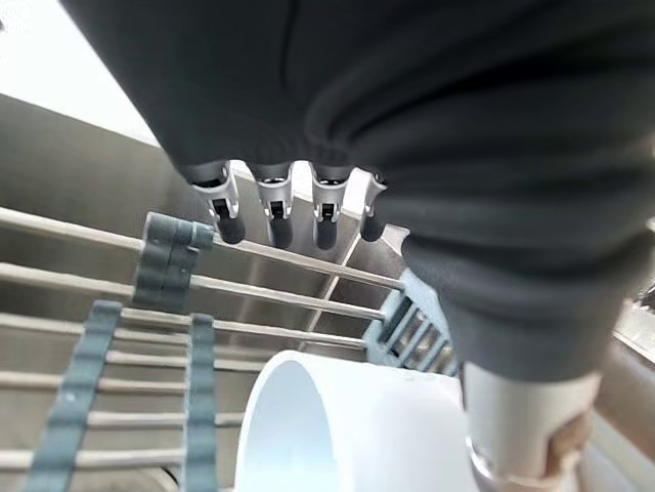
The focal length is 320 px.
### Where along the depth axis is the spot at pixel (x=295, y=131), counting from the camera (centimetres)? Digits only.
7.3

### Check if the spot at pixel (x=626, y=194) is closer to camera than the spot at pixel (x=575, y=440).
Yes.

### If you stretched a string from the spot at pixel (x=626, y=194) straight to the spot at pixel (x=295, y=131), how long would it be (centimetres)? Digits only.
6.1

### If you stretched a string from the spot at pixel (x=575, y=440) straight to the spot at pixel (x=399, y=87), how long would it be (centimetres)? Digits only.
8.0

### what is distance between the spot at pixel (x=441, y=73) and the spot at pixel (x=606, y=355)
Use centimetres. Digits only.
6.0

